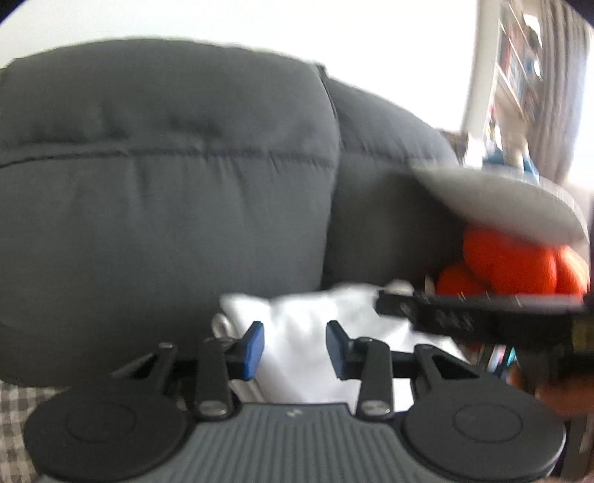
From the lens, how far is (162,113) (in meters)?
0.276

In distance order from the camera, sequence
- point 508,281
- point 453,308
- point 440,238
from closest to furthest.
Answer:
point 453,308, point 508,281, point 440,238

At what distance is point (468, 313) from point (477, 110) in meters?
1.332

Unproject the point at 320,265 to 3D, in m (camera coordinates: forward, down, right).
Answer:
(0.446, 0.007, 0.044)

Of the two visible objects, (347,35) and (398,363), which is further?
(347,35)

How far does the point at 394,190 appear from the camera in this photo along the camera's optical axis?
0.517 m

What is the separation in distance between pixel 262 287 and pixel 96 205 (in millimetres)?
225

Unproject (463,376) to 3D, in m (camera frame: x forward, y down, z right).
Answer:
(0.071, 0.037, 0.054)

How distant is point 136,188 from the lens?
0.879 ft

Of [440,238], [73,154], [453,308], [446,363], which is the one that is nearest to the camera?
[446,363]

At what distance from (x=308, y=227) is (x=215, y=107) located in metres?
0.210

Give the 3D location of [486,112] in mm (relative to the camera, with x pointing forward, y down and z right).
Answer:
(906, -683, 886)

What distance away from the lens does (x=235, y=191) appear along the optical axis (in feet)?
1.066

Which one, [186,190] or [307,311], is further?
[186,190]

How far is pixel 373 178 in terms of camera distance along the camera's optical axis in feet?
1.623

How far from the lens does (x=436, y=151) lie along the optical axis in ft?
1.973

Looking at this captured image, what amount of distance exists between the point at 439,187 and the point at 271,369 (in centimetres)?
48.1

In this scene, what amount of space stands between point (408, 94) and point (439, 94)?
0.214 meters

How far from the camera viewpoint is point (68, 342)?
22.9cm

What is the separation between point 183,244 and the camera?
11.39 inches

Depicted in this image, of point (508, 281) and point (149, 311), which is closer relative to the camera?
point (149, 311)

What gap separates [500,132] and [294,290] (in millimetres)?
1430

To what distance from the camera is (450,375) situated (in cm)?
7.5
